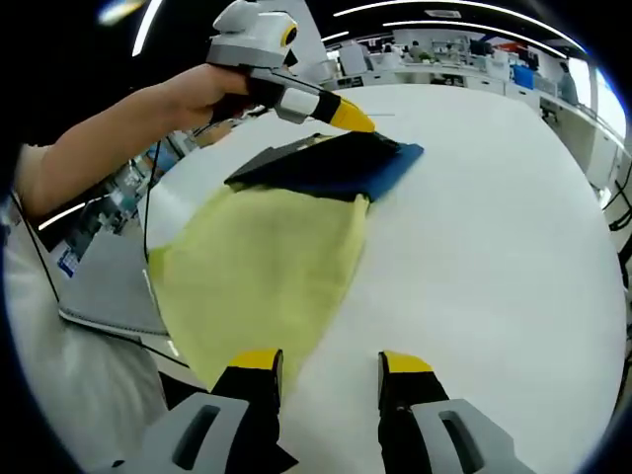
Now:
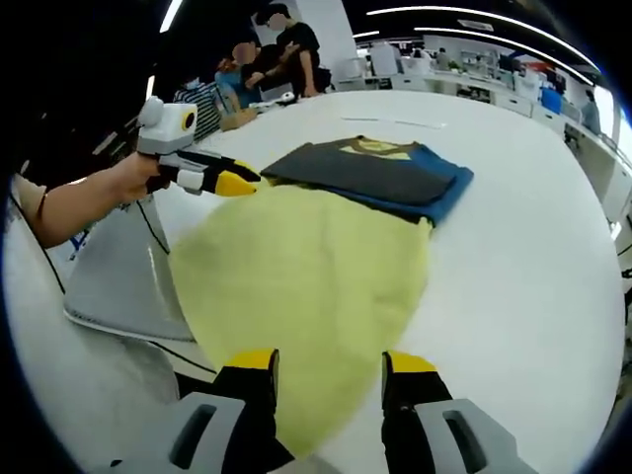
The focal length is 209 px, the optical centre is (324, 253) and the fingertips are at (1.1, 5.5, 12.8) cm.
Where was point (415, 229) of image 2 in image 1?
[350, 207]
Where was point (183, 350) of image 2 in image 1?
[159, 344]
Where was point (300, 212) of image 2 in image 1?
[255, 211]
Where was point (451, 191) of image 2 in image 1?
[394, 166]
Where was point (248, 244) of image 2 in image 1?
[215, 248]
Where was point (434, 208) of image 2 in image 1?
[371, 184]
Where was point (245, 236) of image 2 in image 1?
[213, 241]
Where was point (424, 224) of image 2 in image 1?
[360, 201]
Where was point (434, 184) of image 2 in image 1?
[377, 163]
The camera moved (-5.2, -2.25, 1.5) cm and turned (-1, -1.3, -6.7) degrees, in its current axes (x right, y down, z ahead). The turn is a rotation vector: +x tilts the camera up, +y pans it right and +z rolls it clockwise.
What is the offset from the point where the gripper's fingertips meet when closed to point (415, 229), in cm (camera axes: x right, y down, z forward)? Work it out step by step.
Same point in image 1: (350, 207)
Lens distortion: too large to triangulate
Depth: about 19.3 cm
Right of the camera: about 9.0 cm
Down from the camera: about -2.3 cm
Offset = (right, down, depth) - fingertips = (9.0, -2.3, 19.3) - (1.1, 5.5, 12.8) = (7.9, -7.8, 6.5) cm
Would closing now pinch that exact spot? no
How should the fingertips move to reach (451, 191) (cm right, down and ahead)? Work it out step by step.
Same point in image 1: (394, 166)
Lens distortion: too large to triangulate
Depth: about 21.1 cm
Right of the camera: about 15.4 cm
Down from the camera: about -7.5 cm
Offset = (right, down, depth) - fingertips = (15.4, -7.5, 21.1) - (1.1, 5.5, 12.8) = (14.3, -13.0, 8.3) cm
Would closing now pinch that exact spot? no
